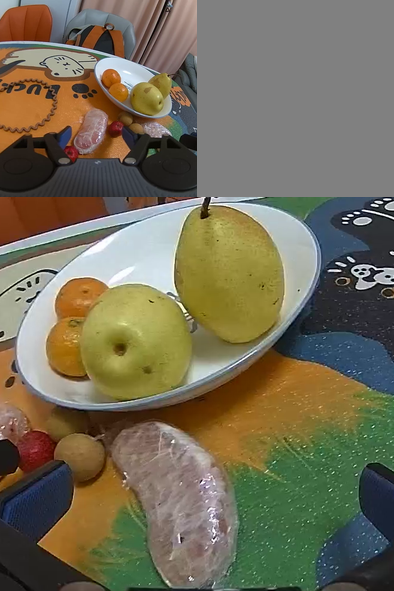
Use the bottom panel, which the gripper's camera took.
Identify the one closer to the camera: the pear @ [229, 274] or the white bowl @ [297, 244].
pear
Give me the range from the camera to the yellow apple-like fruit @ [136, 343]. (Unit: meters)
0.209
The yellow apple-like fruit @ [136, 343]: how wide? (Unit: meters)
0.057
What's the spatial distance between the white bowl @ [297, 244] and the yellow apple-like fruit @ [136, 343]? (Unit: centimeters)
13.0
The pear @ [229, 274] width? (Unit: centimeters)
6.6
